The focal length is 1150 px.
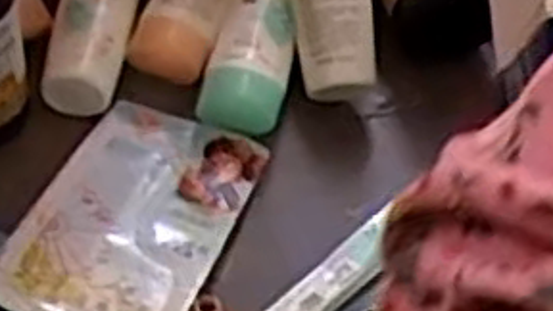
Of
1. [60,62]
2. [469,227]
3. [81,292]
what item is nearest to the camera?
[469,227]

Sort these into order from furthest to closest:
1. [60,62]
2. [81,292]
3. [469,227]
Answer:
[60,62] > [81,292] > [469,227]

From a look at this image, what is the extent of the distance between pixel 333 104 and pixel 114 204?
0.492 feet

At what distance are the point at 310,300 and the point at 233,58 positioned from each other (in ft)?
0.494

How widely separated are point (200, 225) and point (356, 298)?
0.296 ft

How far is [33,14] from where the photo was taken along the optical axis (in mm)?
678

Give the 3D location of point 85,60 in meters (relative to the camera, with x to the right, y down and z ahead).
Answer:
(-0.109, -0.054, 0.649)

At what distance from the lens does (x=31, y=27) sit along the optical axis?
0.679 meters

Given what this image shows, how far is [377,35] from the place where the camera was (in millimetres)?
704

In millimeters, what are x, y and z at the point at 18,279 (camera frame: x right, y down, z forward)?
(-128, 62, 565)

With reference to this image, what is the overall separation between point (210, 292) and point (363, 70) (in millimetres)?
169

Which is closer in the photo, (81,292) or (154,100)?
(81,292)

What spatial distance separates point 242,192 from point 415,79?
14.2cm

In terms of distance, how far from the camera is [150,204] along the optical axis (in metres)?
0.628

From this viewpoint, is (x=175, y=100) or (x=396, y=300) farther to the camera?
(x=175, y=100)

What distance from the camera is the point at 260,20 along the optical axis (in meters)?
0.687

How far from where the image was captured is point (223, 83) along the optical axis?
66.3 centimetres

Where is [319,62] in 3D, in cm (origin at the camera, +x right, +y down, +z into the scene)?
(2.5, -5.4, 67.2)

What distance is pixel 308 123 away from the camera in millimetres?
679

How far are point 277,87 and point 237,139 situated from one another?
0.039 metres

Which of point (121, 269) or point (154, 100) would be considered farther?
point (154, 100)

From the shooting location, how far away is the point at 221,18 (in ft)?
2.292

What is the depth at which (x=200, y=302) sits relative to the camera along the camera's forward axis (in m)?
0.593
